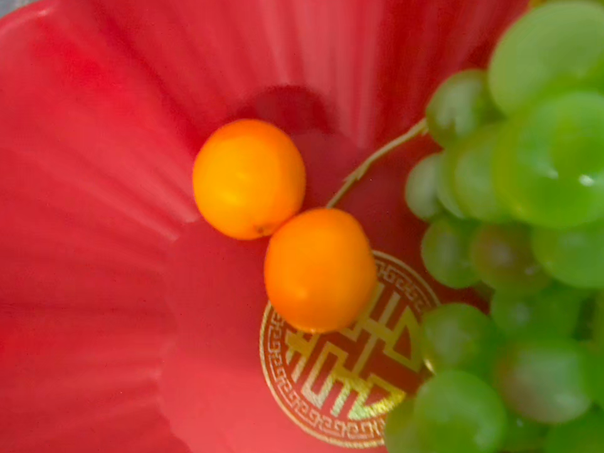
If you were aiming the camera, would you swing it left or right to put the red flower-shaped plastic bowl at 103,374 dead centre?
left
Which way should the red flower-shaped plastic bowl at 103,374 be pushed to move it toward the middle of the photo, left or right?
right
